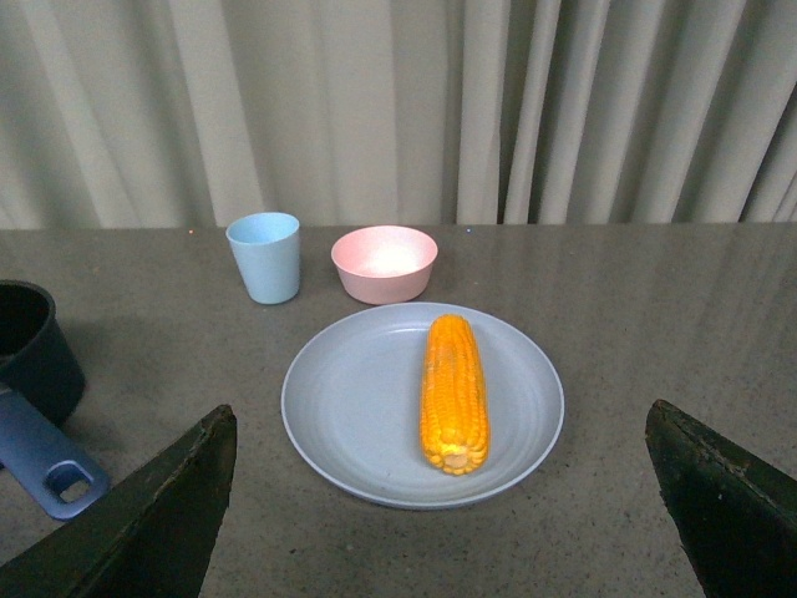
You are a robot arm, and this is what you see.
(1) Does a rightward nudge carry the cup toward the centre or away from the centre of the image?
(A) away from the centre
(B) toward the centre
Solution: (B) toward the centre
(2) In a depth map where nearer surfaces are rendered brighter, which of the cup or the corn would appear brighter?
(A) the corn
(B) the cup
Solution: (A) the corn
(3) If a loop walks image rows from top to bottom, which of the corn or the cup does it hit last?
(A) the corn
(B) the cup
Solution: (A) the corn
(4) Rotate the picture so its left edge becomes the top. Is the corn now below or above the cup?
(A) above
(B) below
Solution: (B) below
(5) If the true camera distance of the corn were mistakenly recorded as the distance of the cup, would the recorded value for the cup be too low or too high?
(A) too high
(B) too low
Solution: (B) too low
